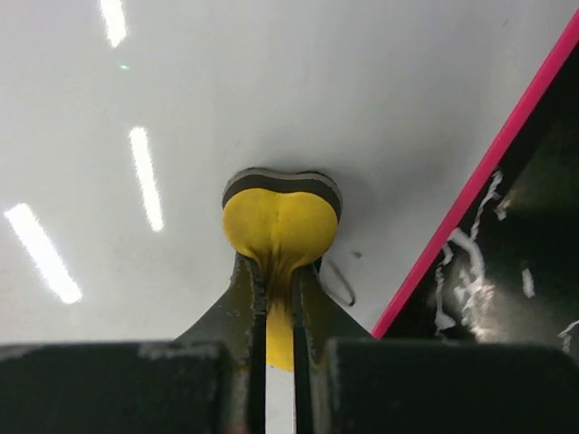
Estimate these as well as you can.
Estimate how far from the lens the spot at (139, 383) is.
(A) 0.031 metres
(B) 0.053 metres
A
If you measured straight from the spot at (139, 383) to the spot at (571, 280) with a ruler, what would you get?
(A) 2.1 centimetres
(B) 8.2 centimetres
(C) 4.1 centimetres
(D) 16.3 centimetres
D
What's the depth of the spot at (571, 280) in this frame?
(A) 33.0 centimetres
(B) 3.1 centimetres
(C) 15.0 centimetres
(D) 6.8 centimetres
C
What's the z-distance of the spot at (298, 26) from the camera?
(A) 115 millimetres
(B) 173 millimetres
A
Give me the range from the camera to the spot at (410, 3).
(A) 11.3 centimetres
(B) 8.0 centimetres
A
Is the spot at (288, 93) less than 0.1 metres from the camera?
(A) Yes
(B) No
B
